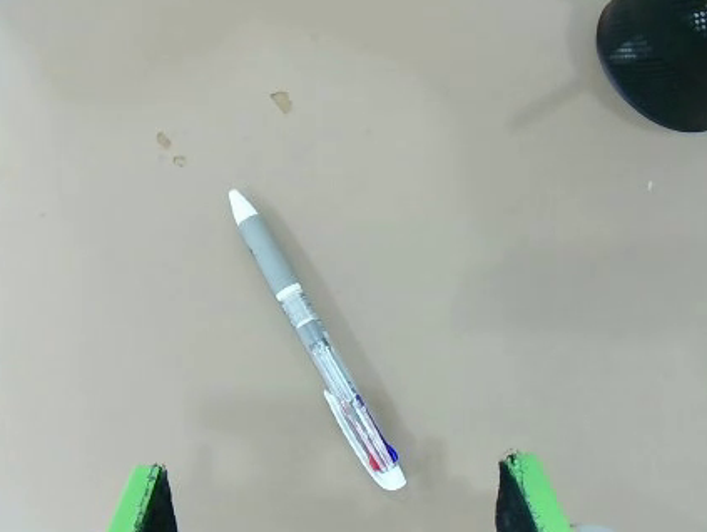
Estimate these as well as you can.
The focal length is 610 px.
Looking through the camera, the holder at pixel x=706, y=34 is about 18 cm away.
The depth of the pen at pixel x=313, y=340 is 24 cm.
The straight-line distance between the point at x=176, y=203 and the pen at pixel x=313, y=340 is 9 cm.
